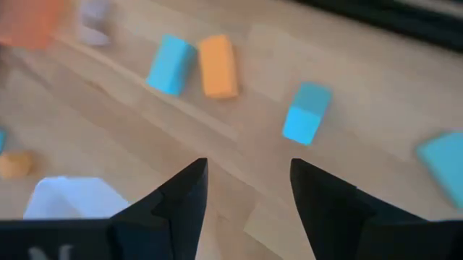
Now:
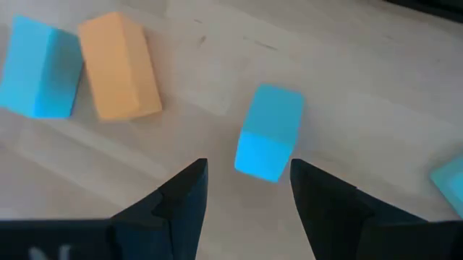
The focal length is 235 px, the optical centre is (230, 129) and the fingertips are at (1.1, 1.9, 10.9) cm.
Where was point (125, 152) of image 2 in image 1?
[212, 121]
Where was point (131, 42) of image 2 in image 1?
[228, 53]
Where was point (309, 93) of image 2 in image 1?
[335, 89]
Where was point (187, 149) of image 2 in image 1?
[252, 120]
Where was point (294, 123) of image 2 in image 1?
[323, 104]
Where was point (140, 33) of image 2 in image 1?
[232, 48]
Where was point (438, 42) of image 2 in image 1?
[425, 61]
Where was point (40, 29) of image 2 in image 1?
[178, 43]
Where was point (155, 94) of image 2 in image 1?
[236, 84]
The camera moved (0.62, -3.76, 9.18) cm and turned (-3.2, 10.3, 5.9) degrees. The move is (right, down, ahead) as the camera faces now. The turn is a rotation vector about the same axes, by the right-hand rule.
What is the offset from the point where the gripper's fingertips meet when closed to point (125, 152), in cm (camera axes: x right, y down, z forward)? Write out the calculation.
Match in image 1: (212, 121)
Lens distortion: small
Without the rotation = (212, 121) rotated by (3.2, -10.3, -5.9) degrees = (167, 112)
Shift in x = 167 - 125 = 42 px
Pixels from centre = 167 - 230 = -63 px
Depth = (focal length * move right - pixels from centre * move ahead) / shift = (235 * 0.62 - (-63) * 9.18) / 42 = (145.7 - (-578.34)) / 42 = 724.04 / 42 = 17.2 cm
Right of the camera = (x - centre x) * depth / focal length = (125 - 230) * 17.2 / 235 = -7.7 cm
Down from the camera = (y - centre y) * depth / focal length = (152 - 129) * 17.2 / 235 = 1.7 cm
From the fingertips = (right, down, depth) - fingertips = (-7.7, 1.7, 17.2) - (1.1, 1.9, 10.9) = (-8.8, -0.2, 6.3) cm
If I closed now, would that point be between the fingertips? no
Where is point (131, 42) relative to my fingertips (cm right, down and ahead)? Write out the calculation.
Match in image 1: (228, 53)
Lens distortion: small
Without the rotation = (228, 53) rotated by (3.2, -10.3, -5.9) degrees = (176, 39)
Shift in x = 176 - 131 = 45 px
Pixels from centre = 176 - 230 = -54 px
Depth = (focal length * move right - pixels from centre * move ahead) / shift = (235 * 0.62 - (-54) * 9.18) / 45 = (145.7 - (-495.72)) / 45 = 641.42 / 45 = 14.3 cm
Right of the camera = (x - centre x) * depth / focal length = (131 - 230) * 14.3 / 235 = -6.0 cm
Down from the camera = (y - centre y) * depth / focal length = (42 - 129) * 14.3 / 235 = -5.3 cm
From the fingertips = (right, down, depth) - fingertips = (-6.0, -5.3, 14.3) - (1.1, 1.9, 10.9) = (-7.1, -7.2, 3.4) cm
If I closed now, would that point be between the fingertips? no
